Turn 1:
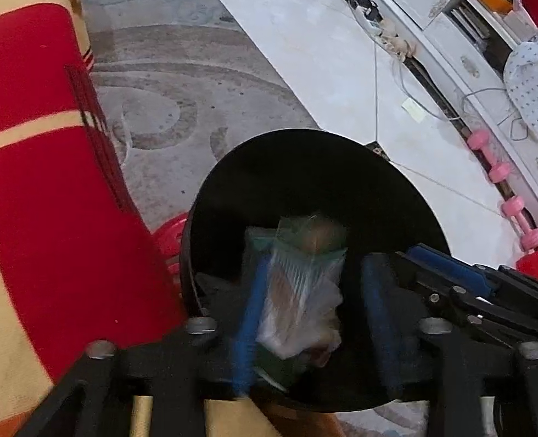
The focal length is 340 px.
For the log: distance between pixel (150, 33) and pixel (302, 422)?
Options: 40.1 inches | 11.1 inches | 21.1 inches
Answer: 40.1 inches
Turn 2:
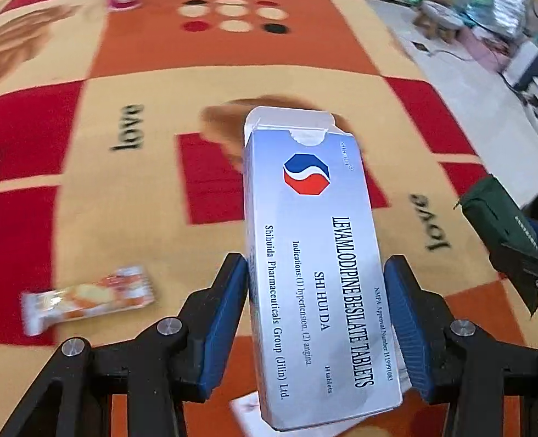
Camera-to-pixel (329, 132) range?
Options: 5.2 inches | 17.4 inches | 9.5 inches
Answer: 5.2 inches
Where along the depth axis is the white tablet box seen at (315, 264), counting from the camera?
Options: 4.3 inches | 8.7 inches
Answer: 4.3 inches
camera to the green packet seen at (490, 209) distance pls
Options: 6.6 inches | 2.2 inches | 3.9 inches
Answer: 6.6 inches
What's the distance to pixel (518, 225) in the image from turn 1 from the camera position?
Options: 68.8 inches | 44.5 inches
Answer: 44.5 inches
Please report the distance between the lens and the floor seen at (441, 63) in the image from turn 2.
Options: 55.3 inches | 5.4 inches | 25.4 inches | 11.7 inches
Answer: 55.3 inches
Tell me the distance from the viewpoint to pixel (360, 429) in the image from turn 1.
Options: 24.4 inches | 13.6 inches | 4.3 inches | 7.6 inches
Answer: 24.4 inches
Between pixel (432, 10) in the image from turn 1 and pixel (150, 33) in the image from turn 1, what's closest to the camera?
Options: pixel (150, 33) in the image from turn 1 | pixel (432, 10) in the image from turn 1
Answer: pixel (150, 33) in the image from turn 1
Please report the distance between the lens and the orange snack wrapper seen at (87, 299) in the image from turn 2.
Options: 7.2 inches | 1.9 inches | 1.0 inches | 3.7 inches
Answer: 7.2 inches
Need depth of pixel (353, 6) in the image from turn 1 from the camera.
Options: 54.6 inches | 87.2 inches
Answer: 54.6 inches
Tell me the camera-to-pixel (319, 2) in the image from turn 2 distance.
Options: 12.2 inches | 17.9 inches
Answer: 17.9 inches
